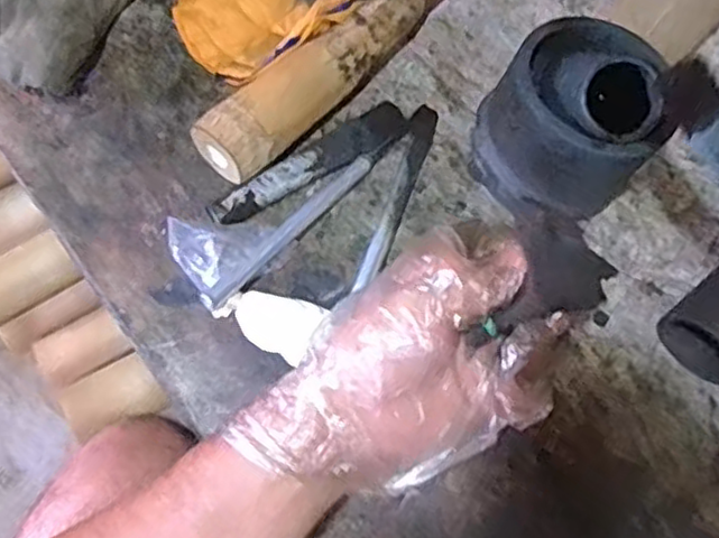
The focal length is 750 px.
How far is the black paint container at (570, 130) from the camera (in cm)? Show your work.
Edges: (574, 15), (574, 222)
True size: about 13.5 cm
Apparent size = 222 - 15 = 207 px
Distance = focal length * true size / apparent size = 750 * 13.5 / 207 = 48.9 cm
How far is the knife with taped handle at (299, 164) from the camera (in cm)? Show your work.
Edges: (209, 217), (403, 114)
True size: about 15.1 cm
Apparent size = sqrt((403 - 209)^2 + (217 - 114)^2) = 220 px
Distance = focal length * true size / apparent size = 750 * 15.1 / 220 = 51.5 cm
